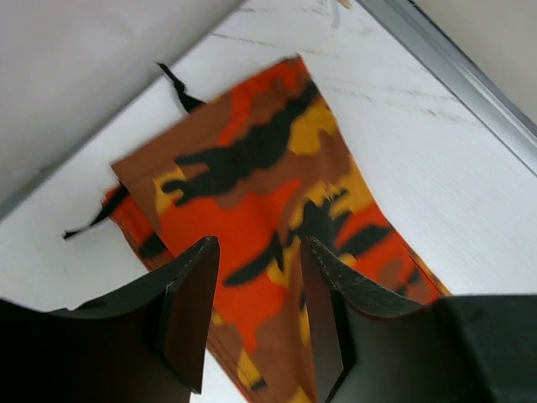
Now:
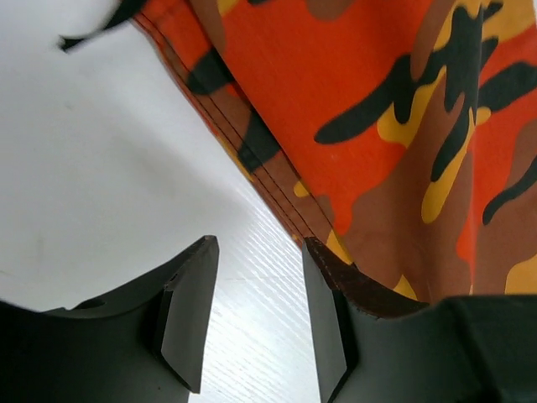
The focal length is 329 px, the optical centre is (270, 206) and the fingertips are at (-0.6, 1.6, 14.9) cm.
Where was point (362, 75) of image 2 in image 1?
[252, 241]
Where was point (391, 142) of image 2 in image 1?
[278, 285]
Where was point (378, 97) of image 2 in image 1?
[265, 254]
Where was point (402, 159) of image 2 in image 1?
[286, 297]
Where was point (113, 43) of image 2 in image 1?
[95, 232]
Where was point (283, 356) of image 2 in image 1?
out of view
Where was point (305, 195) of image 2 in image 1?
[221, 324]
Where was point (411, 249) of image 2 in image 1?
[301, 364]
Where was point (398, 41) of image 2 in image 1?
[271, 221]
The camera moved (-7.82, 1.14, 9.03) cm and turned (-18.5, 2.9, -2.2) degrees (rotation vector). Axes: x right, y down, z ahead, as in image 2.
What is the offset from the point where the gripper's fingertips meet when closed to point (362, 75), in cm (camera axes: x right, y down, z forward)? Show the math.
Same point in image 1: (252, 241)
Lens distortion: small
Without the rotation = (252, 241) rotated by (18.5, -2.9, 2.2) degrees = (235, 132)
Parallax in x = 235 - 362 = -127 px
Pixels from centre = 235 - 270 = -35 px
Depth = (focal length * move right - pixels from centre * move ahead) / parallax = (329 * (-7.82) - (-35) * 9.03) / (-127) = (-2572.78 - (-316.05)) / (-127) = -2256.73 / (-127) = 17.8 cm
Right of the camera = (x - centre x) * depth / focal length = (362 - 270) * 17.8 / 329 = 5.0 cm
Down from the camera = (y - centre y) * depth / focal length = (75 - 206) * 17.8 / 329 = -7.1 cm
From the fingertips = (right, down, depth) - fingertips = (5.0, -7.1, 17.8) - (-0.6, 1.6, 14.9) = (5.6, -8.7, 2.9) cm
Between the fingers? no
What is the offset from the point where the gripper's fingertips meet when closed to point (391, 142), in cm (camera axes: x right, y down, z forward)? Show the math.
Same point in image 1: (278, 285)
Lens distortion: small
Without the rotation = (278, 285) rotated by (18.5, -2.9, 2.2) degrees = (260, 177)
Parallax in x = 260 - 391 = -131 px
Pixels from centre = 260 - 270 = -10 px
Depth = (focal length * move right - pixels from centre * move ahead) / parallax = (329 * (-7.82) - (-10) * 9.03) / (-131) = (-2572.78 - (-90.3)) / (-131) = -2482.48 / (-131) = 19.0 cm
Right of the camera = (x - centre x) * depth / focal length = (391 - 270) * 19.0 / 329 = 7.0 cm
Down from the camera = (y - centre y) * depth / focal length = (142 - 206) * 19.0 / 329 = -3.7 cm
From the fingertips = (right, down, depth) - fingertips = (7.0, -3.7, 19.0) - (-0.6, 1.6, 14.9) = (7.6, -5.3, 4.1) cm
Between the fingers? no
